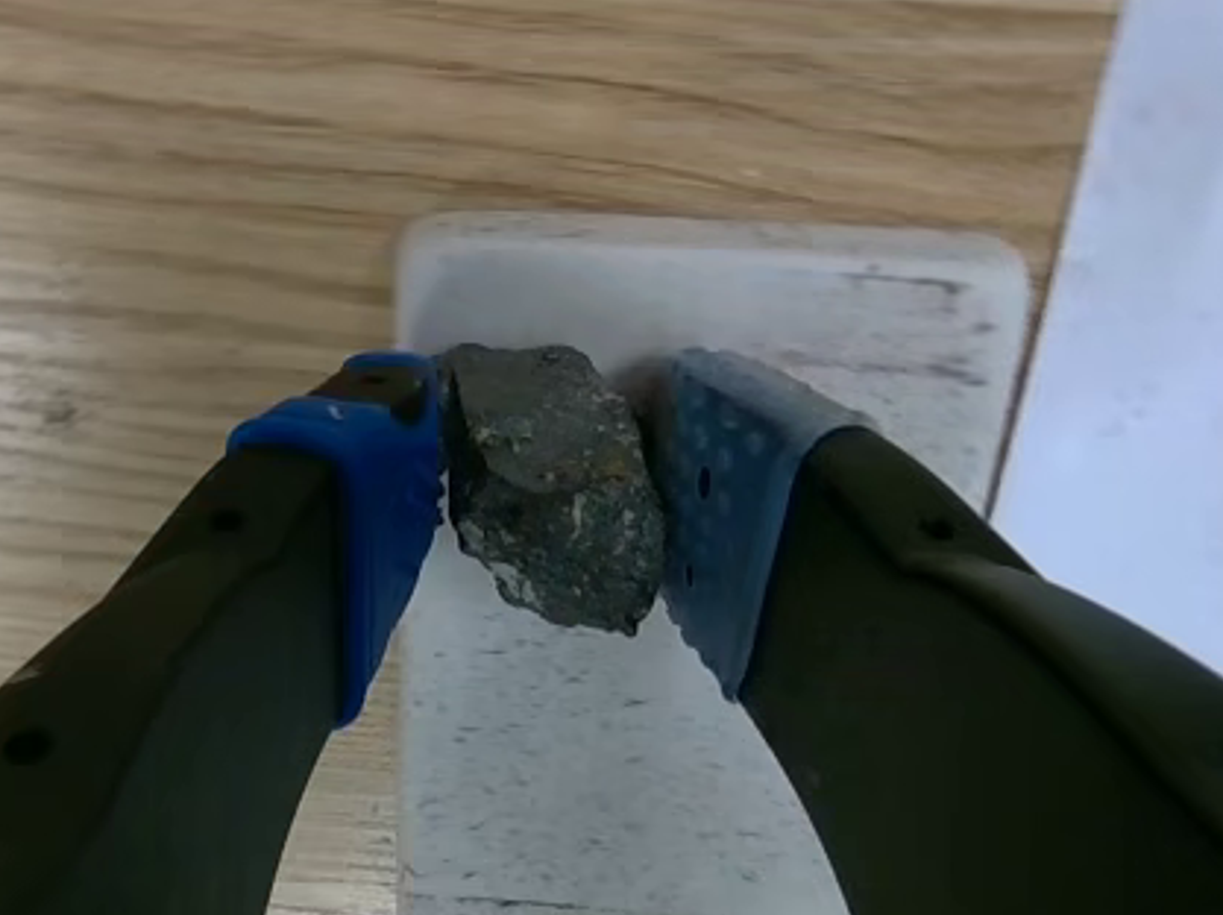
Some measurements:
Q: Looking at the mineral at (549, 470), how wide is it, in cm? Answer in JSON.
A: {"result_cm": 2.2}
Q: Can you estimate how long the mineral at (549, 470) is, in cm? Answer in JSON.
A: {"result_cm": 3.1}
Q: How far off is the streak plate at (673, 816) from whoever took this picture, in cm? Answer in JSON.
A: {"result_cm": 13.7}
